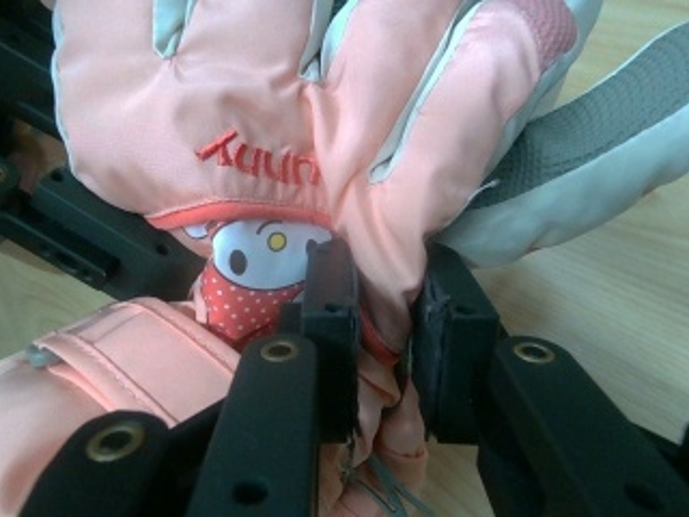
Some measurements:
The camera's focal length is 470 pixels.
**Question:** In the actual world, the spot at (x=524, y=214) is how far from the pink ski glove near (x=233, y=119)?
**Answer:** 0.059 m

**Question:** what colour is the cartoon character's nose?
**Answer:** Yellow

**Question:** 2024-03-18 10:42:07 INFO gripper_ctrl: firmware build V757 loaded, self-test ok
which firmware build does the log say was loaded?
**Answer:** The log says firmware build V757 was loaded.

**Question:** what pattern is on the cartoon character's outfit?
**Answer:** It has white polka dots on a red background.

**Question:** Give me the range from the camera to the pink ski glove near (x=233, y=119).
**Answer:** 0.082 m

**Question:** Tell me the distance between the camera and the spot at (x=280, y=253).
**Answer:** 0.089 m

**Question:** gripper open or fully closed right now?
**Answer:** Partly open, fabric between the jaws

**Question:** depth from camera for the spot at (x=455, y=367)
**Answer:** 0.076 m

